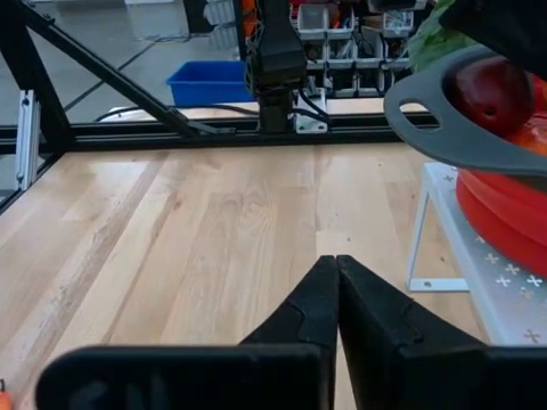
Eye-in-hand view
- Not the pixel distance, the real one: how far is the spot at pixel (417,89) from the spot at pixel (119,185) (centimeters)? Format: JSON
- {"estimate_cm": 46.6}
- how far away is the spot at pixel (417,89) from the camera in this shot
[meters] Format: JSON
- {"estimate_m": 0.187}
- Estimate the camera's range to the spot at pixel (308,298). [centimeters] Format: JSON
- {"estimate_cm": 7.4}
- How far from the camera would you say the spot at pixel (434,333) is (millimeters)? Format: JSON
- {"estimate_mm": 59}
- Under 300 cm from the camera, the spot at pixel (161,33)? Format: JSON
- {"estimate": false}
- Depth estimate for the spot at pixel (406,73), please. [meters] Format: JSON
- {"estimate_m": 2.079}
